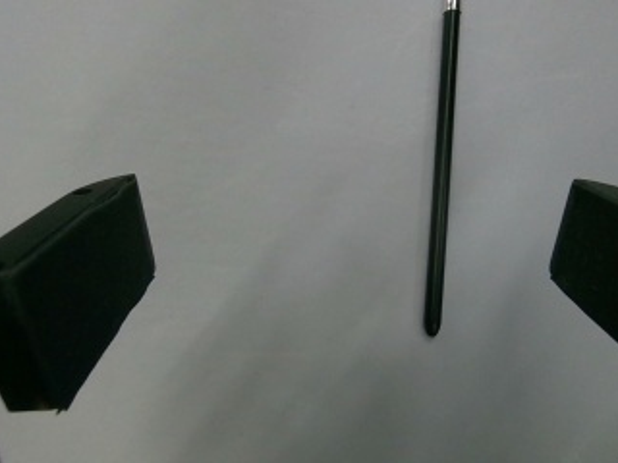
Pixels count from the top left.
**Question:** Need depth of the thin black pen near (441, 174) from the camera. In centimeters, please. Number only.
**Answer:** 14.6

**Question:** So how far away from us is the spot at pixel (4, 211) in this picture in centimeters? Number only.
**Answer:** 16.4

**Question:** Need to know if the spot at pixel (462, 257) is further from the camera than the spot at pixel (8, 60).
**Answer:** No

